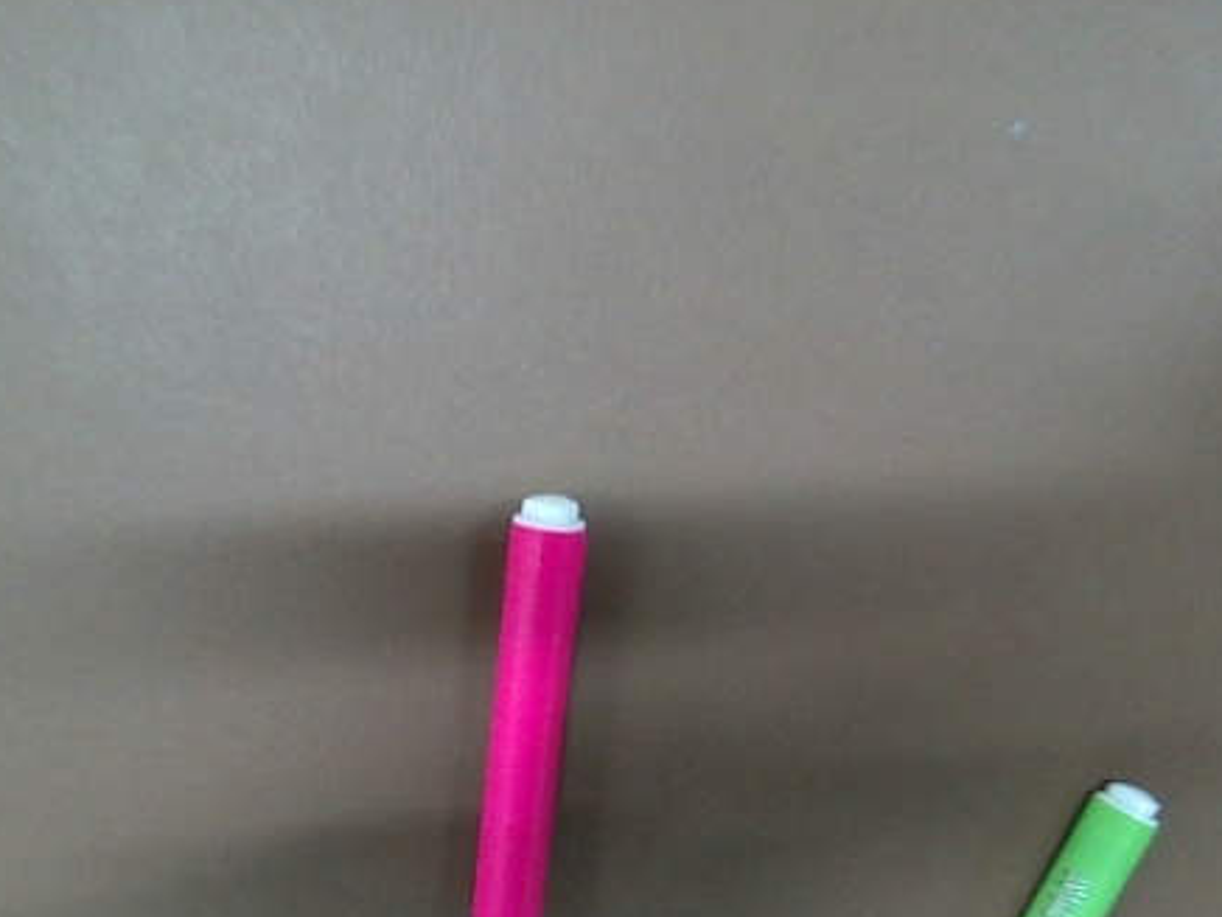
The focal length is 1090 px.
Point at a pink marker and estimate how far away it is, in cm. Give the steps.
Position in the image: (545, 567)
Endpoints: (486, 787), (553, 794)
Size in the image = √((553 − 486)² + (794 − 787)²) = 67 px
Physical size ≈ 1.4 cm
Distance = focal length × physical size / size in the image = 1090 × 1.4 / 67 = 22.8 cm
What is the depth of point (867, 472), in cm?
24.1
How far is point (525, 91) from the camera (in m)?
0.21
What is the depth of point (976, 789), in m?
0.26
